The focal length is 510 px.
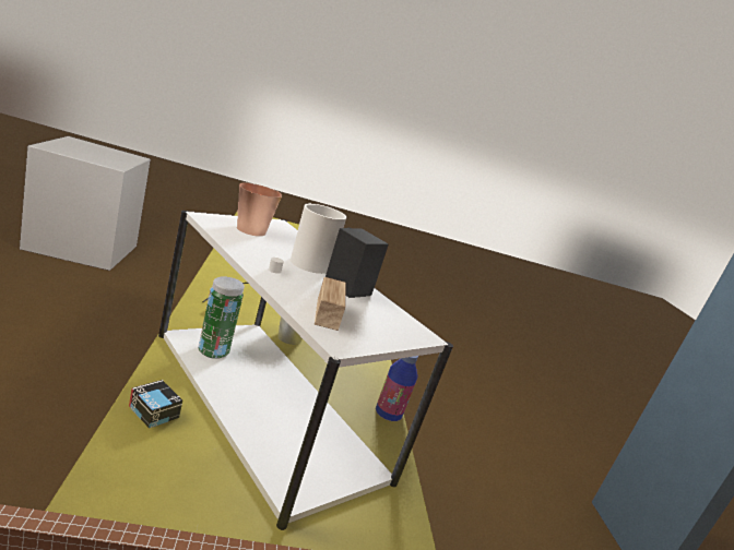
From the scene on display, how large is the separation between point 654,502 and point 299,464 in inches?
63.26

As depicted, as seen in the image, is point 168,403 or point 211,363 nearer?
point 168,403

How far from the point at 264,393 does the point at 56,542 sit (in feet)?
1.76

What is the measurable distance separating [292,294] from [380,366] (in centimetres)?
49.0

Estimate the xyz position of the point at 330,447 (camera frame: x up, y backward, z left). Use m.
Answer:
(-0.286, -0.846, 0.060)

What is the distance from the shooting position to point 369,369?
1.15m

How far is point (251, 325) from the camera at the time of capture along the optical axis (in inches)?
45.13

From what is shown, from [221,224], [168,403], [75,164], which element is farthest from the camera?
[75,164]

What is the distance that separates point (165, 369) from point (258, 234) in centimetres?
29.6

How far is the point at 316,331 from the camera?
658 mm

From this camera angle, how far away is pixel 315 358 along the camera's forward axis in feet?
3.68

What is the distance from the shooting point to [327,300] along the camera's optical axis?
0.66 meters

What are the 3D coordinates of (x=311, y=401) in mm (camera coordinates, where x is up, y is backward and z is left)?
(-234, -951, 102)

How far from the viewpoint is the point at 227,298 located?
93.8cm

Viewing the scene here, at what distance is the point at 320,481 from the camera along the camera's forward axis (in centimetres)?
76.9

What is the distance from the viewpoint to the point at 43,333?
1.99m

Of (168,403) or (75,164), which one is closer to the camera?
(168,403)

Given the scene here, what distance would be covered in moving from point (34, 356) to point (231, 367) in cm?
129.1

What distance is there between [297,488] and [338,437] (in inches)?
8.62

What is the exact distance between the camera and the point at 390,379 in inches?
38.22

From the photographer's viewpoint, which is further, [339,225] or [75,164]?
[75,164]

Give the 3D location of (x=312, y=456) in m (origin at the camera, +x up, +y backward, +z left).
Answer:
(-0.289, -0.814, 0.086)

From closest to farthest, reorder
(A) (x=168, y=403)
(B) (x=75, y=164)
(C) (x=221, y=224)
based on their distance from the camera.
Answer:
(A) (x=168, y=403), (C) (x=221, y=224), (B) (x=75, y=164)
